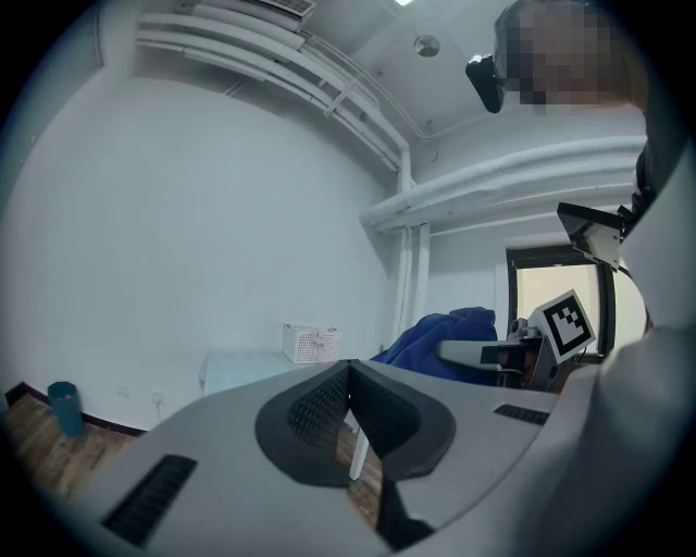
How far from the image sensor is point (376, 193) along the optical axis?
1737 millimetres

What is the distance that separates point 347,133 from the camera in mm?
1516

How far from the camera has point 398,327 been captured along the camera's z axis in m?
1.33

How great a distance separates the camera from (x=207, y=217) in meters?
0.79

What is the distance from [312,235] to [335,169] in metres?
0.74

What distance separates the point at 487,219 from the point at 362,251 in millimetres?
1162

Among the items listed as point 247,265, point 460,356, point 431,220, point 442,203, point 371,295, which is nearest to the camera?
point 460,356

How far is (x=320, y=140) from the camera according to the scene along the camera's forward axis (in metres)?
1.29

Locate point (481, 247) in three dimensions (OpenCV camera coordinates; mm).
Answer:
(1084, -258, 1112)

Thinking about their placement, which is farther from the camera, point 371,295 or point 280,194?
point 371,295

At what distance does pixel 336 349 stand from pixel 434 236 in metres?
1.31

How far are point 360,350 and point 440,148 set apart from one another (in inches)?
89.32

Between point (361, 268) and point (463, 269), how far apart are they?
901 millimetres

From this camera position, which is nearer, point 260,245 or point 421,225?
point 260,245

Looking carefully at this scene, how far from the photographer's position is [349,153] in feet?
4.97

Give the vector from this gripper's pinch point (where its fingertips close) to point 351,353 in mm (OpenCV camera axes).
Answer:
(25, 631, 1329)

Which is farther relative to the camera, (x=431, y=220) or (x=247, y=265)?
(x=431, y=220)

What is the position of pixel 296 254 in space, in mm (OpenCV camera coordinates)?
(-378, -183, 1157)

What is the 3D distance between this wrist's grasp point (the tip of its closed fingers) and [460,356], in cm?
13.1

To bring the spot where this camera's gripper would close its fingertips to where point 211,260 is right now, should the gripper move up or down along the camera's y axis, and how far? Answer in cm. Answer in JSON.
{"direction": "up", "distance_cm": 16.4}

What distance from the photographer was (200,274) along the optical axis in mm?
769

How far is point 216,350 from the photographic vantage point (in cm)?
78.6

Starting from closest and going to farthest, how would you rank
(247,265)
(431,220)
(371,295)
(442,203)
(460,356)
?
1. (460,356)
2. (247,265)
3. (442,203)
4. (431,220)
5. (371,295)

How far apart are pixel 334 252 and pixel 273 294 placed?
0.60 m

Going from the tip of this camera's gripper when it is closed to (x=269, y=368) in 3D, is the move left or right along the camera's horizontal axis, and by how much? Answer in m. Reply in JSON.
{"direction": "left", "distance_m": 0.423}

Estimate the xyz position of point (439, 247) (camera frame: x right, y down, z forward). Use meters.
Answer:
(0.841, -0.290, 1.379)

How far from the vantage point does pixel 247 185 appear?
93.3cm
